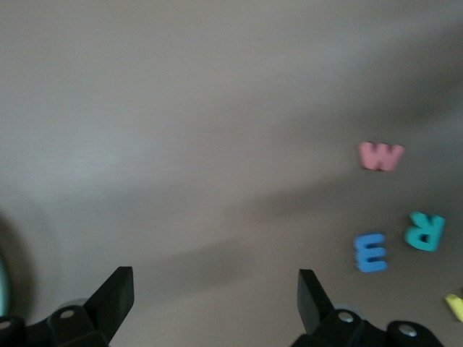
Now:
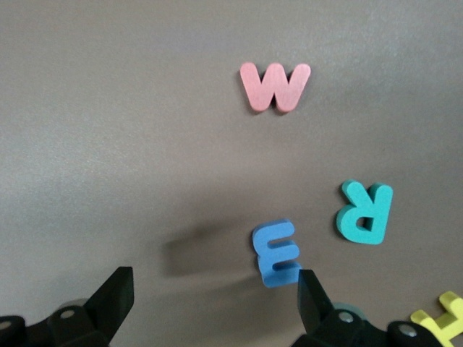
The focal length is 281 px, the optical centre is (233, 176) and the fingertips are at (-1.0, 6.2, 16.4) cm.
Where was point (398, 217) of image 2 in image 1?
[446, 236]
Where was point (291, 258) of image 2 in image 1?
[379, 255]
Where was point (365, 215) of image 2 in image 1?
[425, 233]
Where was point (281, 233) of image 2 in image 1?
[374, 240]
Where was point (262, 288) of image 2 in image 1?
[359, 272]
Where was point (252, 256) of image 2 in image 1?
[354, 252]
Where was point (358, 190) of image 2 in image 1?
[421, 217]
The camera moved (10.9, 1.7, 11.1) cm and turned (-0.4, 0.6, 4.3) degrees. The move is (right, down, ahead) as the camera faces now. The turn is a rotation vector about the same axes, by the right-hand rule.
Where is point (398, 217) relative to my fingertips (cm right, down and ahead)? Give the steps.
Match in image 1: (446, 236)
Lens distortion: small
Corrected for the turn = (446, 236) rotated by (0.4, -0.6, -4.3) degrees = (445, 218)
Parallax in x = 445 − 398 = 47 px
Pixels from centre = 445 − 233 = 212 px
Depth = (focal length × move right − pixels from centre × move ahead) / parallax = (281 × 10.9 − 212 × 11.1) / 47 = (3062.9 − 2353.2) / 47 = 709.7 / 47 = 15.1 cm
Right of the camera = (x − centre x) × depth / focal length = (398 − 233) × 15.1 / 281 = 8.9 cm
Down from the camera = (y − centre y) × depth / focal length = (217 − 176) × 15.1 / 281 = 2.2 cm
Offset = (right, down, depth) − fingertips = (8.9, 2.2, 15.1) − (-1.0, 6.2, 16.4) = (9.9, -4.0, -1.3) cm
Would closing now pinch that exact spot? no
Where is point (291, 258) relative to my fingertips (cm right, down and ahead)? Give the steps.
Match in image 1: (379, 255)
Lens distortion: small
Corrected for the turn = (379, 255) rotated by (0.4, -0.6, -4.3) degrees = (380, 241)
Parallax in x = 380 − 291 = 89 px
Pixels from centre = 380 − 233 = 147 px
Depth = (focal length × move right − pixels from centre × move ahead) / parallax = (281 × 10.9 − 147 × 11.1) / 89 = (3062.9 − 1631.7) / 89 = 1431.2 / 89 = 16.1 cm
Right of the camera = (x − centre x) × depth / focal length = (291 − 233) × 16.1 / 281 = 3.3 cm
Down from the camera = (y − centre y) × depth / focal length = (258 − 176) × 16.1 / 281 = 4.7 cm
Offset = (right, down, depth) − fingertips = (3.3, 4.7, 16.1) − (-1.0, 6.2, 16.4) = (4.3, -1.5, -0.3) cm
Would closing now pinch that exact spot? maybe
